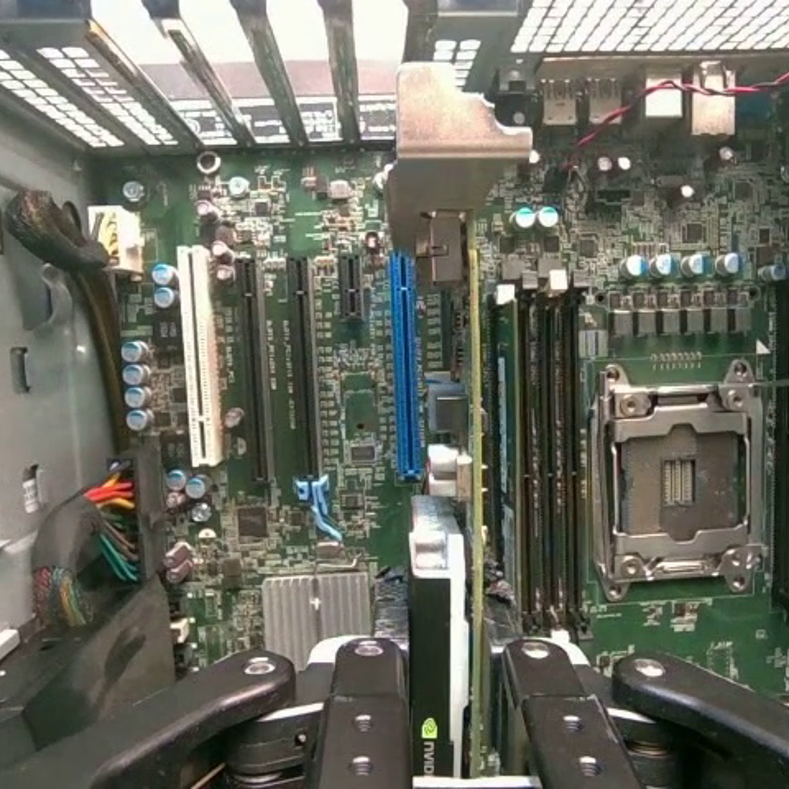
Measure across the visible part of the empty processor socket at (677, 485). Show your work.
Actual size ≈ 8.2 cm
Edges: (676, 386), (679, 577)
Size in the image = sqrt((679 - 676)^2 + (577 - 386)^2) = 191 px
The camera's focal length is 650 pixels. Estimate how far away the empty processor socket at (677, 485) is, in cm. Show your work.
Distance from the camera = focal length * actual size / size in the image = 650 * 8.2 / 191 = 27.9 cm
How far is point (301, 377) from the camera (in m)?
0.265
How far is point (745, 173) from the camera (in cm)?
26.8
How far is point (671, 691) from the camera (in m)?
0.093
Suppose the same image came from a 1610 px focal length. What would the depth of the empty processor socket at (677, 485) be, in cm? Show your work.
Distance from the camera = focal length * actual size / size in the image = 1610 * 8.2 / 191 = 69.1 cm
